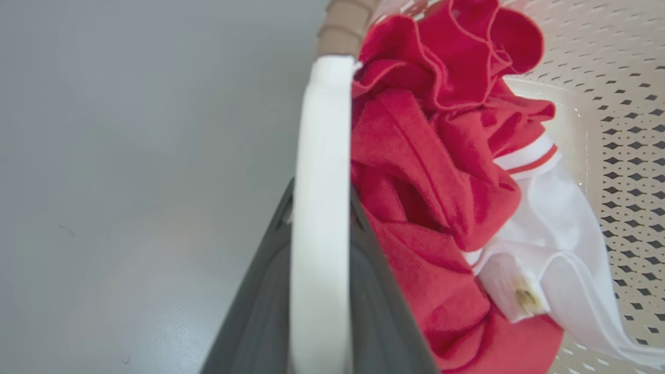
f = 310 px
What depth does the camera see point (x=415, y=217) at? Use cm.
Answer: approx. 12.6cm
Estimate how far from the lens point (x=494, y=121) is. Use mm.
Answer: approx. 142mm
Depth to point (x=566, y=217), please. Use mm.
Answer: approx. 146mm
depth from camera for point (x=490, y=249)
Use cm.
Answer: approx. 13.7cm
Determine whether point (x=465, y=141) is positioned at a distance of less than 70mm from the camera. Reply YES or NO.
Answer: NO
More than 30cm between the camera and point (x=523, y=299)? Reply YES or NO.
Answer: NO
